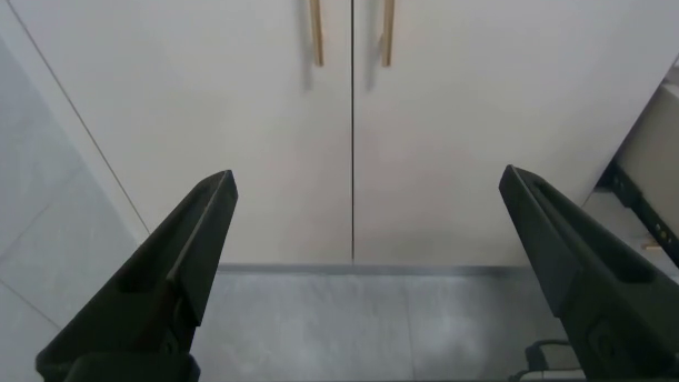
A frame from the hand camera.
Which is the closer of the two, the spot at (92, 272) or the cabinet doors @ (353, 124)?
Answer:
The cabinet doors @ (353, 124) sits closer.
